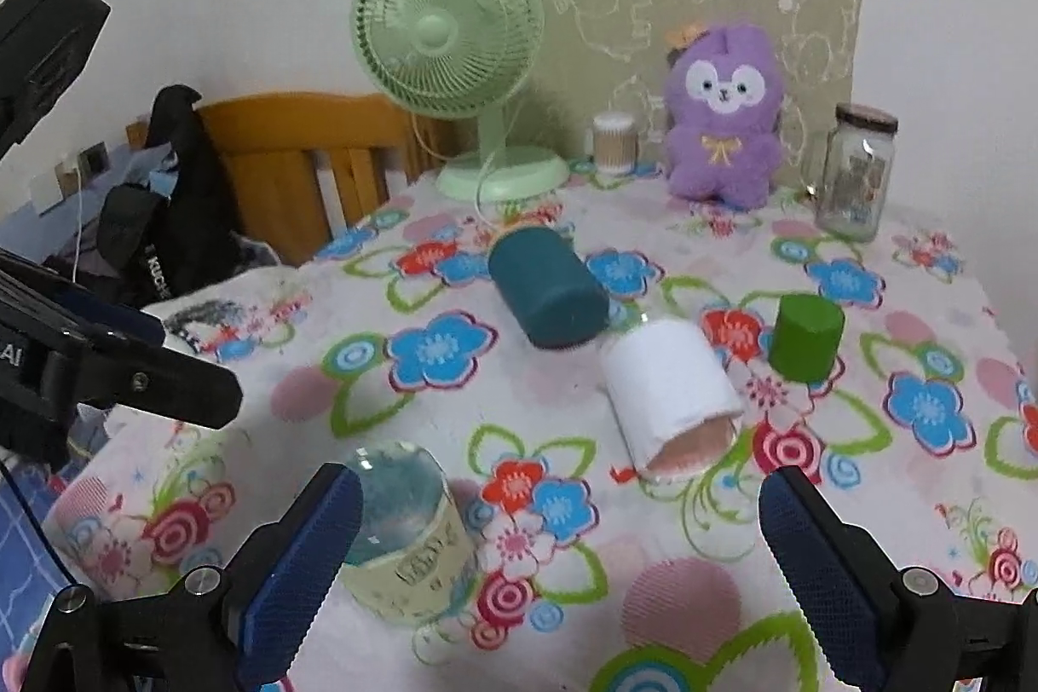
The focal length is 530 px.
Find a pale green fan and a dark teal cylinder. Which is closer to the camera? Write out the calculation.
Pale green fan: at (447, 9), depth ≈ 44.5 cm
Dark teal cylinder: at (552, 294), depth ≈ 35.6 cm
Depths: 35.6 < 44.5
Closer: dark teal cylinder
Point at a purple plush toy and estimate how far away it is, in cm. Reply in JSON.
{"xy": [723, 95], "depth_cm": 53.1}
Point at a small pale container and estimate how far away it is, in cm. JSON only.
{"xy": [860, 152], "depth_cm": 46.0}
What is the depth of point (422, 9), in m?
0.448
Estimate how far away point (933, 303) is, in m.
0.413
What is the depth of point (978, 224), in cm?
55.6
